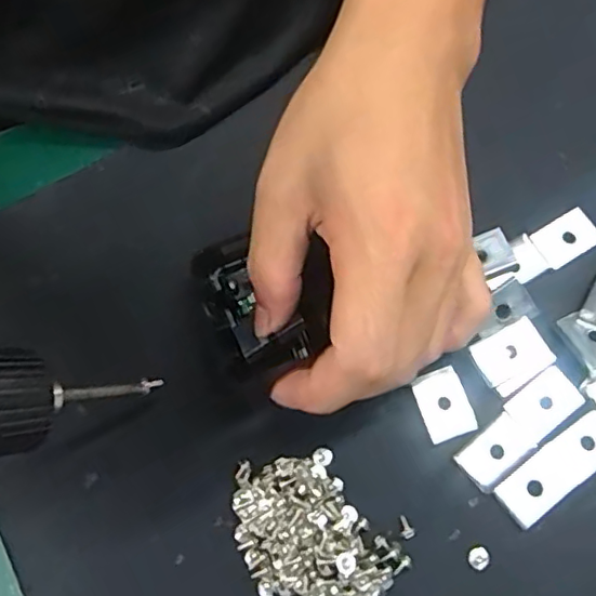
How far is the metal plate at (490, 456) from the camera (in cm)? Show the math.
Opposite edges: (468, 477), (522, 427)
Physical span ≈ 2.9 cm
Apparent span = √((522 - 468)² + (477 - 427)²) = 74 px
Focal length ≈ 630 px
Depth = focal length × physical span / apparent span = 630 × 2.9 / 74 = 24.7 cm
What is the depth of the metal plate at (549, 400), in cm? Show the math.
Opposite edges: (516, 424), (569, 379)
Physical span ≈ 2.8 cm
Apparent span = √((569 - 516)² + (424 - 379)²) = 70 px
Depth = focal length × physical span / apparent span = 630 × 2.8 / 70 = 25.2 cm
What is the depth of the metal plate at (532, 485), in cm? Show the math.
Opposite edges: (508, 512), (561, 467)
Physical span ≈ 2.7 cm
Apparent span = √((561 - 508)² + (512 - 467)²) = 70 px
Depth = focal length × physical span / apparent span = 630 × 2.7 / 70 = 24.3 cm
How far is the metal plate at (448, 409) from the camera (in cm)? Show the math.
Opposite edges: (432, 370), (459, 437)
Physical span ≈ 2.9 cm
Apparent span = √((459 - 432)² + (437 - 370)²) = 72 px
Depth = focal length × physical span / apparent span = 630 × 2.9 / 72 = 25.4 cm
